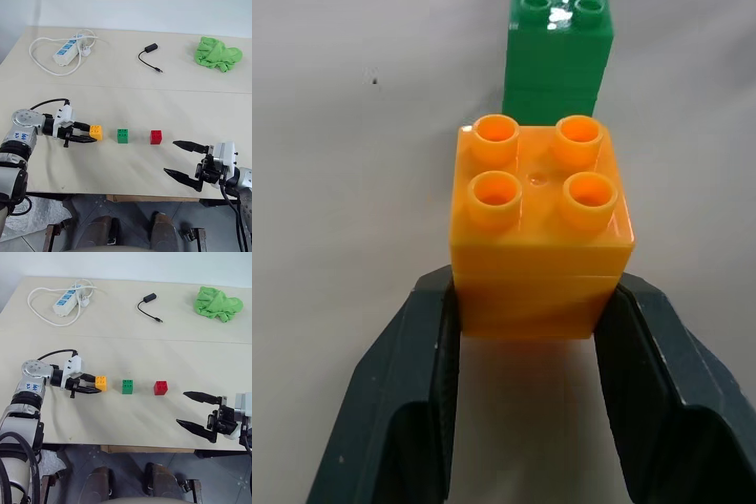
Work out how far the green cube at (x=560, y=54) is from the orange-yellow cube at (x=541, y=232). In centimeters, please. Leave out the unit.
7.3

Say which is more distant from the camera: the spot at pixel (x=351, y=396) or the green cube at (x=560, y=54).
green cube at (x=560, y=54)

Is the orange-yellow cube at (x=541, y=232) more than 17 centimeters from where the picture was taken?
no

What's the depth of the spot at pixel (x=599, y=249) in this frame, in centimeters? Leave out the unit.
7.3

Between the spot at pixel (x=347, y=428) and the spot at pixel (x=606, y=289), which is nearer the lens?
spot at pixel (x=347, y=428)

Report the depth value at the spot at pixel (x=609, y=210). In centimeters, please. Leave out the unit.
7.1

